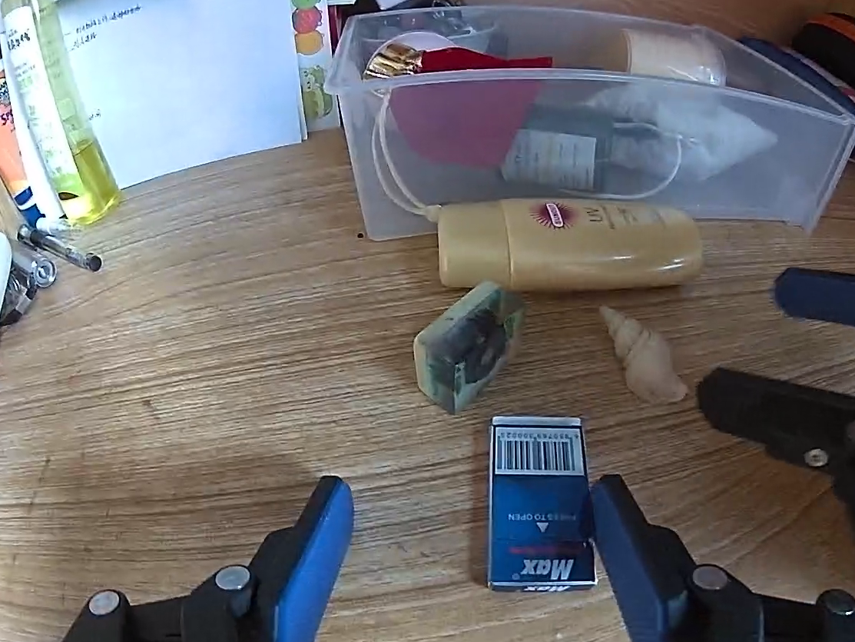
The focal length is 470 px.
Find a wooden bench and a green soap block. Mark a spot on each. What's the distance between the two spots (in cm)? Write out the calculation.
Wooden bench: pixel (167, 368), depth ≈ 15.2 cm
Green soap block: pixel (470, 354), depth ≈ 13.4 cm
Gap in the image plane ≈ 11.5 cm
Depth gap = 15.2 - 13.4 = 1.8 cm
Distance = √(gap in the image plane² + depth gap²) = √(11.5² + 1.8²) = 11.6 cm
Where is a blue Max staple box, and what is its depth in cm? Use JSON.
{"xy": [539, 503], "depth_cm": 11.8}
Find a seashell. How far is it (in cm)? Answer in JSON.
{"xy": [643, 354], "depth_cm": 15.6}
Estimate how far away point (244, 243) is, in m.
0.198
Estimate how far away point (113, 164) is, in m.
0.230
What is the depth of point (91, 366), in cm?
15.2
